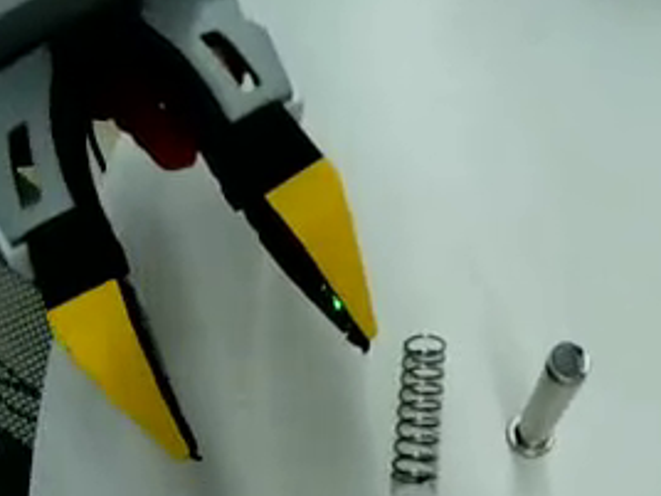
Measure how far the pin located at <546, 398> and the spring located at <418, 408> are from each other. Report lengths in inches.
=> Roughly 2.2 inches
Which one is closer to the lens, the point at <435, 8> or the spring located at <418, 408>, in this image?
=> The spring located at <418, 408>
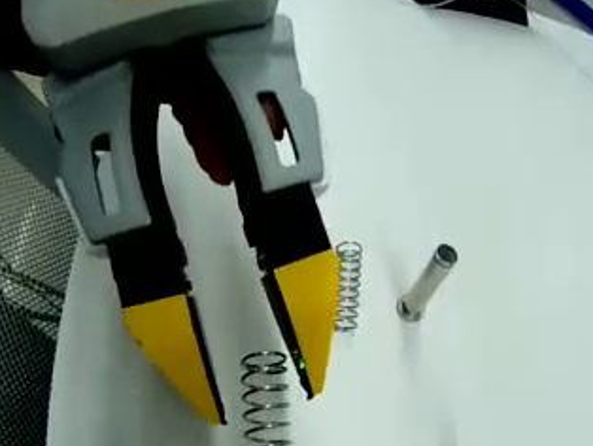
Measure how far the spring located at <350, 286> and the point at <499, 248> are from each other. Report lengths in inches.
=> Roughly 4.6 inches
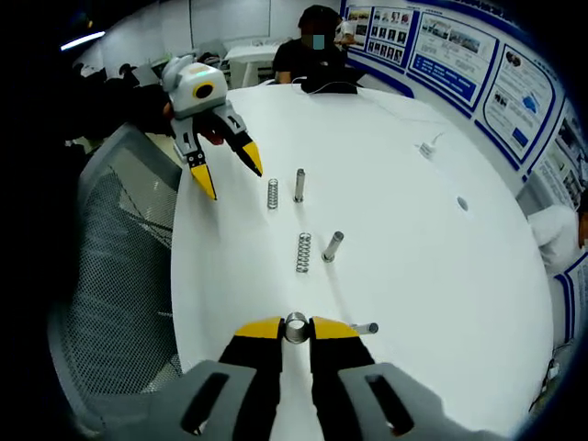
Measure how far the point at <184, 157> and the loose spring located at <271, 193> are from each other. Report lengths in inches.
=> Roughly 5.6 inches
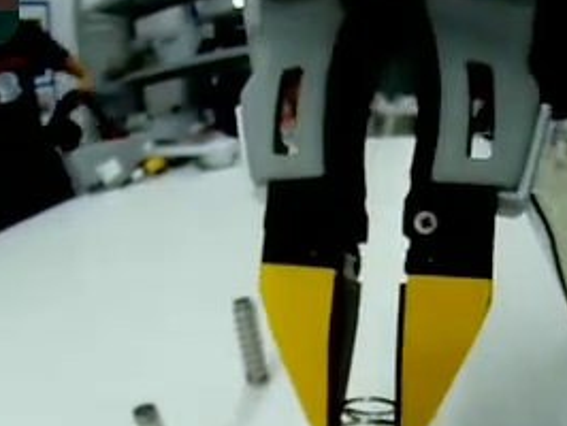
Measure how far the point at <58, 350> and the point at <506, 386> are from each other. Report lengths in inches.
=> Roughly 14.1 inches
